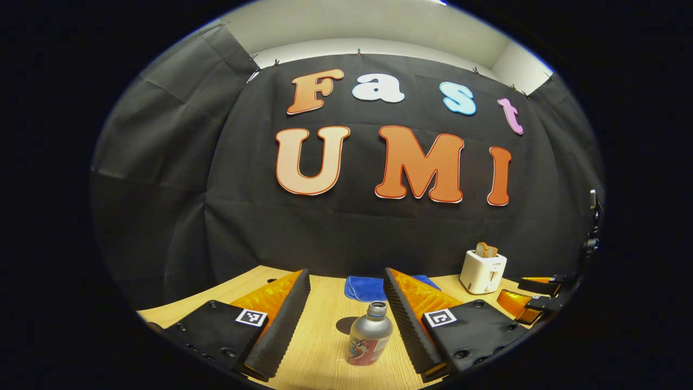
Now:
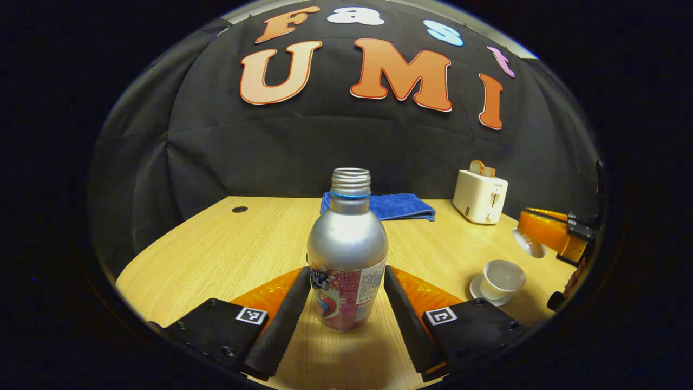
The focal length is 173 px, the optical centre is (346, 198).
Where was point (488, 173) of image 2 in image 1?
[490, 253]
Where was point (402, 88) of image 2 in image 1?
[419, 185]
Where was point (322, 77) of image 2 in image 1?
[350, 172]
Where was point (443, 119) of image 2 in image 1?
[454, 210]
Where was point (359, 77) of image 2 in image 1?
[383, 176]
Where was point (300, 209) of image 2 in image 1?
[327, 287]
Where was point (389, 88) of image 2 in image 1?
[408, 186]
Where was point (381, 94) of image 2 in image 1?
[402, 194]
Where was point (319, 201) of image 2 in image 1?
[344, 282]
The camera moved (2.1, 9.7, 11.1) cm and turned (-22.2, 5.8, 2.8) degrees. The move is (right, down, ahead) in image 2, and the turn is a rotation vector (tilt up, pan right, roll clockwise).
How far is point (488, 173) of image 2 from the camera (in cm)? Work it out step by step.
Same point in image 1: (490, 253)
Lens distortion: too large to triangulate
Depth ≈ 38.7 cm
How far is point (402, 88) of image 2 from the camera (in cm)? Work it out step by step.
Same point in image 1: (419, 185)
Lens distortion: too large to triangulate
Depth ≈ 38.3 cm
